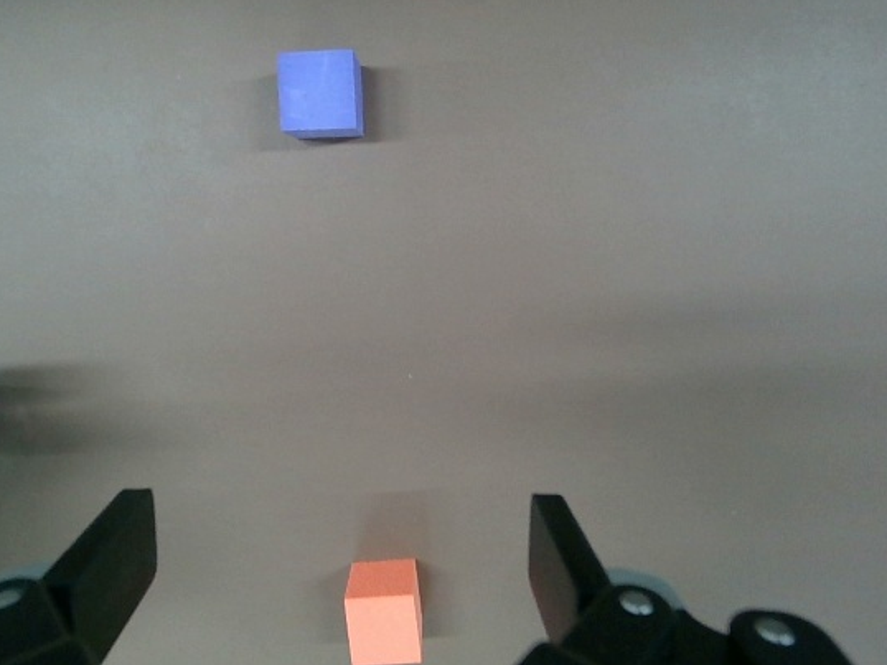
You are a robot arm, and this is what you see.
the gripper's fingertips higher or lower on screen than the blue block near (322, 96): Lower
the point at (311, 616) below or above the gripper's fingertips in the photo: Below
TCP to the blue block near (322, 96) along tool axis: 35.1 cm
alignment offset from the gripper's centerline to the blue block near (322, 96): Left by 3.8 cm / up by 15.7 cm
